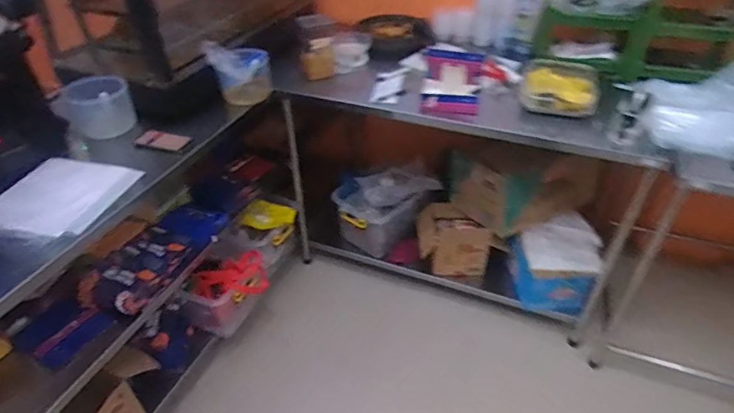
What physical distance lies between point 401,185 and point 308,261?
0.60m

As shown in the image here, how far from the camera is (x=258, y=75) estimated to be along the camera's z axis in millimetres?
1580

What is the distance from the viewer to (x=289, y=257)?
7.147 ft

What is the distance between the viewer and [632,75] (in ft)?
5.45

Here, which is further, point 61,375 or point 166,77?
point 166,77

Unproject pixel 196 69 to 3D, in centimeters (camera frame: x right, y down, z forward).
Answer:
(-54.4, -43.8, 150.3)

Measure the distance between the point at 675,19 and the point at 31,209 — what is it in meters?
2.15

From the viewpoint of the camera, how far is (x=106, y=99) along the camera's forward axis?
1.40 meters

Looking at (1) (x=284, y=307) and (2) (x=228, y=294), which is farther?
(1) (x=284, y=307)

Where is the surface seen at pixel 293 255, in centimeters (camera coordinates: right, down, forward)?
(-34.2, 22.6, 218.6)

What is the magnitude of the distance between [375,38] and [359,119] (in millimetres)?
380

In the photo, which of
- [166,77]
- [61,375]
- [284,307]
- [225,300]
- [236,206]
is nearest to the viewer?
[61,375]

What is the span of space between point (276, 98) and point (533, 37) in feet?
3.43

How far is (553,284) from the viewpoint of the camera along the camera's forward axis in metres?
1.73

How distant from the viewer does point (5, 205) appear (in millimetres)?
1228

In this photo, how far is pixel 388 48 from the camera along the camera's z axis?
187.0 centimetres

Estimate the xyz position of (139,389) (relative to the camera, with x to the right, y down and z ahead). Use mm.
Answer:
(-689, 554, 1426)

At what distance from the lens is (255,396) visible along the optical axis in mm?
2141

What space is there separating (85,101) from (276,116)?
2.137 ft

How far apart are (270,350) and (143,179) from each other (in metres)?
1.15

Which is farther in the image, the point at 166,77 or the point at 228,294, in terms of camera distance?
the point at 228,294

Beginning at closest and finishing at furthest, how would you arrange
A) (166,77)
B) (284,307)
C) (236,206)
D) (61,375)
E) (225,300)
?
(61,375)
(166,77)
(225,300)
(236,206)
(284,307)

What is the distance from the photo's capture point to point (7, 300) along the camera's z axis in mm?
936
